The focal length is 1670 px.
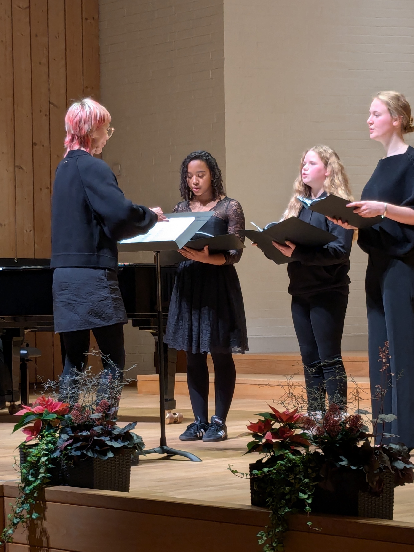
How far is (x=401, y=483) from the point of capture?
4594mm

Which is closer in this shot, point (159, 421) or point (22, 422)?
point (22, 422)

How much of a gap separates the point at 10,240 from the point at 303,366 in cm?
701

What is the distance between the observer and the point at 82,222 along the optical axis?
6659mm

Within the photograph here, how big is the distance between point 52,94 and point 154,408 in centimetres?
507

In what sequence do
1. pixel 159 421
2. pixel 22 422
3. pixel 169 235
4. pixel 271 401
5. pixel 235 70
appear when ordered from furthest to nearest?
pixel 235 70
pixel 271 401
pixel 159 421
pixel 169 235
pixel 22 422

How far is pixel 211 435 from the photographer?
811 centimetres

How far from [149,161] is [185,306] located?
7.71 metres

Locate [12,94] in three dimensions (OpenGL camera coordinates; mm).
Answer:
(-1780, 1660, -15334)

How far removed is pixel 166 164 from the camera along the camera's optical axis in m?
15.5

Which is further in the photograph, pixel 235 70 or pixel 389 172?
pixel 235 70

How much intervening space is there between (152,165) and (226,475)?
9507 mm

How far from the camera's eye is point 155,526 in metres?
5.17

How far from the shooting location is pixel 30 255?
15.4m

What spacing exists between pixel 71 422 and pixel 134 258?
34.1 ft

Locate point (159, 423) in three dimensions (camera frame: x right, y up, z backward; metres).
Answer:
(-0.29, -0.89, -10.14)

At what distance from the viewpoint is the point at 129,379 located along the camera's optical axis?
20.6 feet

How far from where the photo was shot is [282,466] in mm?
4630

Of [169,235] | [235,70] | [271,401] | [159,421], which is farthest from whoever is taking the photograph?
[235,70]

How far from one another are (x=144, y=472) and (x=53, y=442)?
1107 mm

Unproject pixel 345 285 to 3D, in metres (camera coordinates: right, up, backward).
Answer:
(0.66, -0.04, -7.94)

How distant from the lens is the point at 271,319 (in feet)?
49.5

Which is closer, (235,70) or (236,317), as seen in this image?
(236,317)
